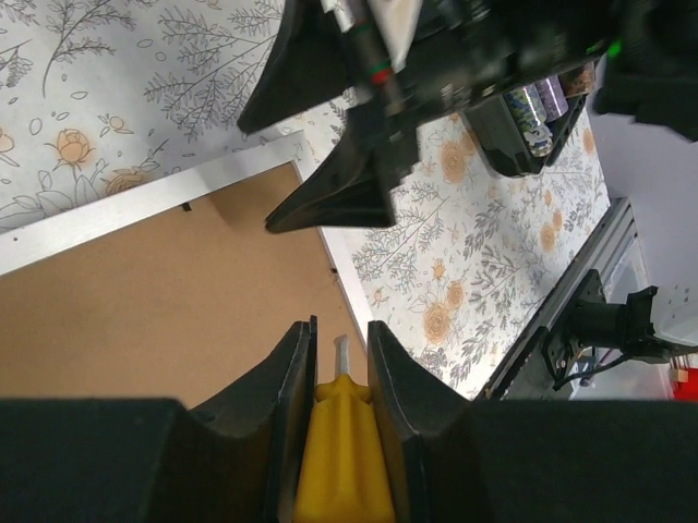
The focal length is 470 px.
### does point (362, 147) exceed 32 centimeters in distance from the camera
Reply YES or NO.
NO

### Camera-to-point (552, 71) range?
about 24.2 centimeters

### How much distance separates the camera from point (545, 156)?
about 53.0 centimeters

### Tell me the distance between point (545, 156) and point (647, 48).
about 33.7 centimeters

